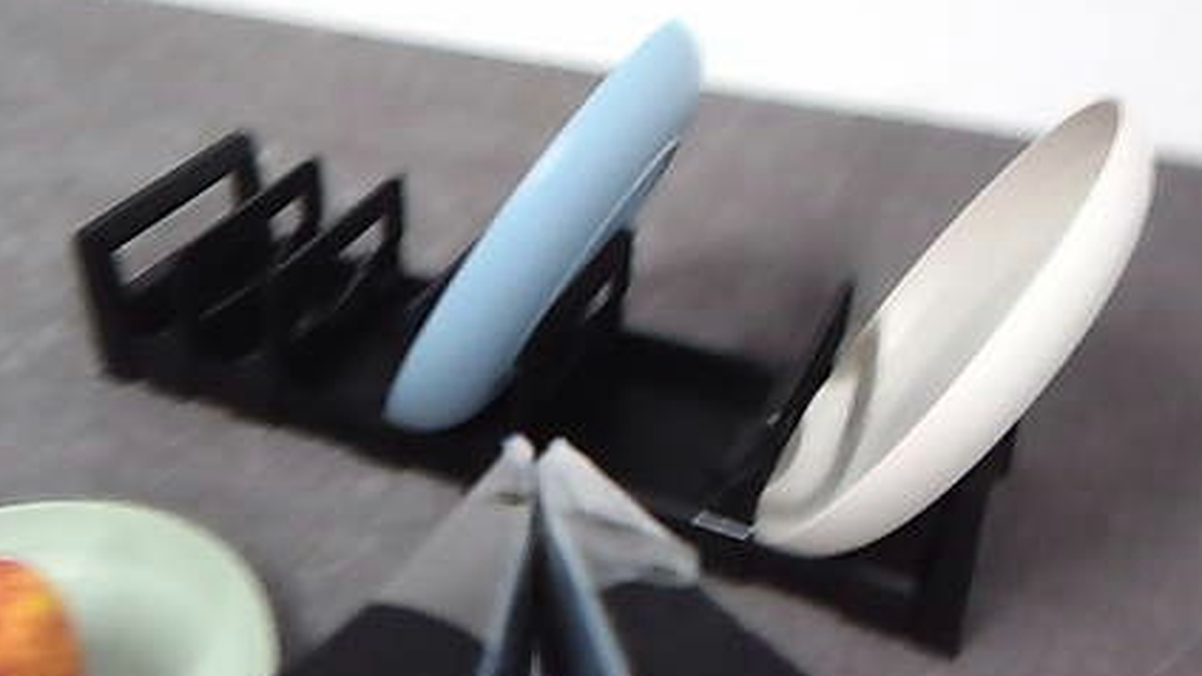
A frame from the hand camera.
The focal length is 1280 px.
How long is the plate at column 603, row 163 at its longest point? Tell me briefly. That's around 180mm.
